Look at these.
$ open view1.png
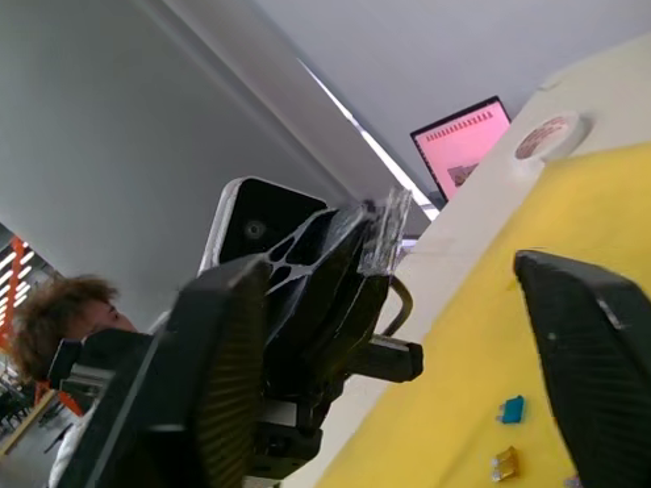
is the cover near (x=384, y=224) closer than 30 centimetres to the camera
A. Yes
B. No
A
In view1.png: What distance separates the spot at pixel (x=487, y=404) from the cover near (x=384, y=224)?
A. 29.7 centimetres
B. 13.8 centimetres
A
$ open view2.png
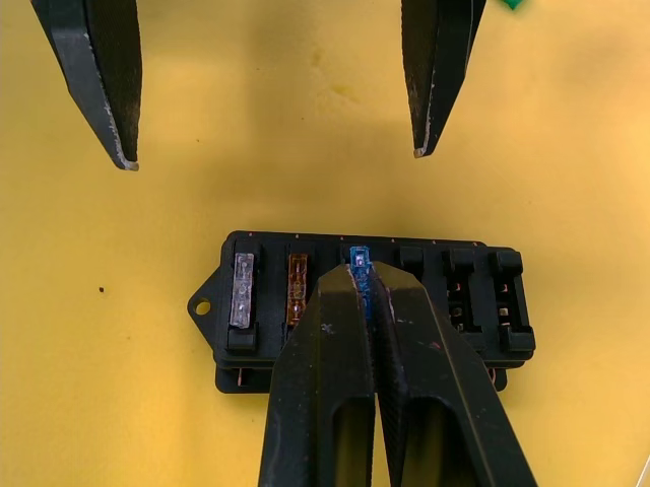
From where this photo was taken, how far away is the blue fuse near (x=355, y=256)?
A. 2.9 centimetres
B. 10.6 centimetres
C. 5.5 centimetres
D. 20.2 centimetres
B
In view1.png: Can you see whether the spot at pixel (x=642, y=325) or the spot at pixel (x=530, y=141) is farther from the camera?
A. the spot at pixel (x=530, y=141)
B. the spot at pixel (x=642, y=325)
A
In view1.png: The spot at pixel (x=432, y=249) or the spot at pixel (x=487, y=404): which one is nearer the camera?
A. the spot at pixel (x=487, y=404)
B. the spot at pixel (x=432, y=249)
A
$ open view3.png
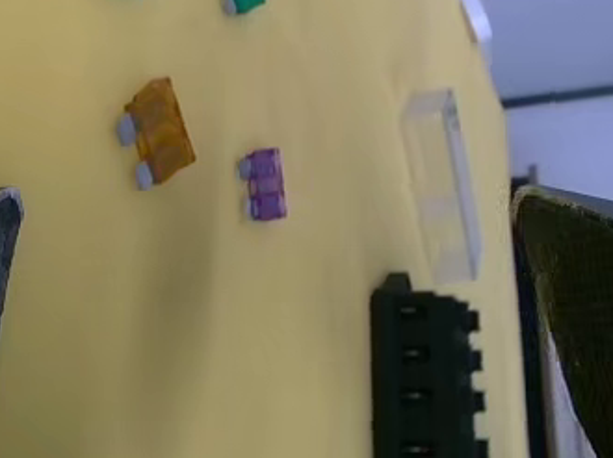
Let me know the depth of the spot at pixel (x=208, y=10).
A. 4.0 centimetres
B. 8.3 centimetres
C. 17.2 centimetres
C
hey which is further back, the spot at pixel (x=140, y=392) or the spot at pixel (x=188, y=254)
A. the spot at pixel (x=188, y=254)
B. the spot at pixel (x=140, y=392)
A
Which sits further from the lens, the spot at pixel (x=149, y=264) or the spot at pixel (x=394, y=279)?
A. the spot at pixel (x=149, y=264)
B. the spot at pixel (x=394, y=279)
B
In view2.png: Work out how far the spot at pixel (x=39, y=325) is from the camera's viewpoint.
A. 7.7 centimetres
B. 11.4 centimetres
B
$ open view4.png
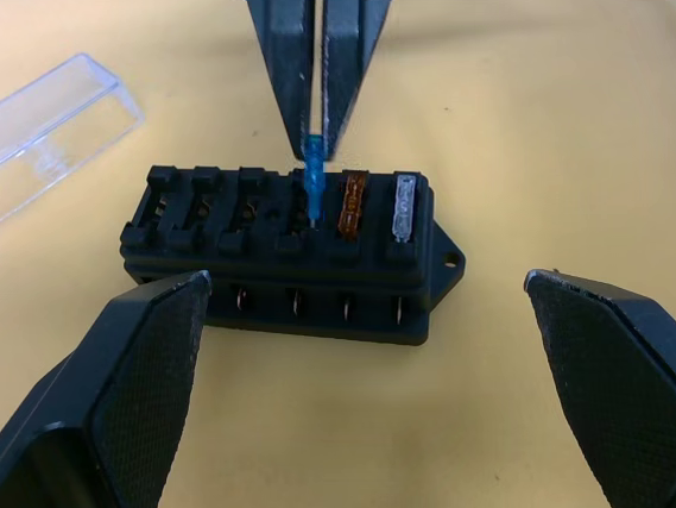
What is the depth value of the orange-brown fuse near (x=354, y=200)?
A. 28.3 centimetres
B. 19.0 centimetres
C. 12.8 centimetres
C
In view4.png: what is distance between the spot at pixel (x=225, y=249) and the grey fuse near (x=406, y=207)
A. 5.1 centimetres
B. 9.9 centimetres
A
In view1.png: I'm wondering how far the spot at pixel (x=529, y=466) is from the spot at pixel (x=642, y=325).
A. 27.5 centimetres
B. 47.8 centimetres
A
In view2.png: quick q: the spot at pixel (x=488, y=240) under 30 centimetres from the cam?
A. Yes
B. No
A
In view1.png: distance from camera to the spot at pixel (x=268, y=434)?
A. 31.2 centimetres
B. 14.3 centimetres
B
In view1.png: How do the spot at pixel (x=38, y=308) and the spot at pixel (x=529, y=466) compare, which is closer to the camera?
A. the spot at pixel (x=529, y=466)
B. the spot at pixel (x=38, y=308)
A
